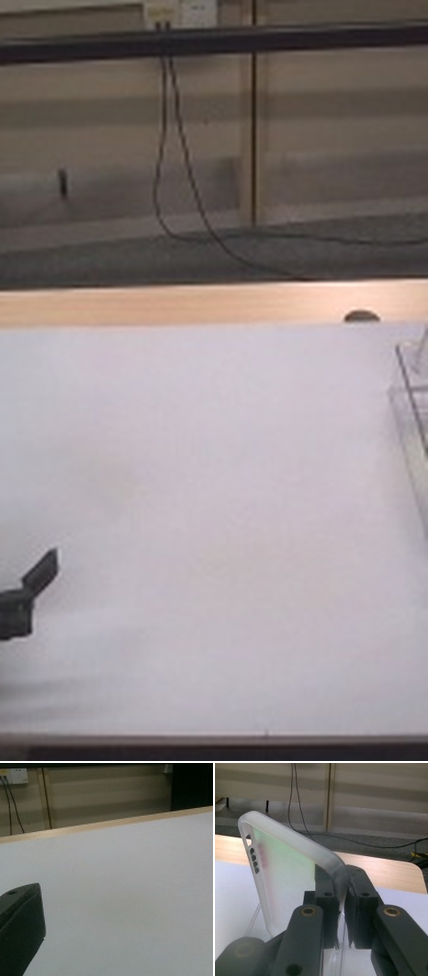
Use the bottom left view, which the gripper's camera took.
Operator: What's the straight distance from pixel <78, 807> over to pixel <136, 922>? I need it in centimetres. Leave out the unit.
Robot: 145.9
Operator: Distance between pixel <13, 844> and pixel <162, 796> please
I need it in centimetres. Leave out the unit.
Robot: 166.3
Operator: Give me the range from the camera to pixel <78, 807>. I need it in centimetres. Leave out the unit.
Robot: 160.2
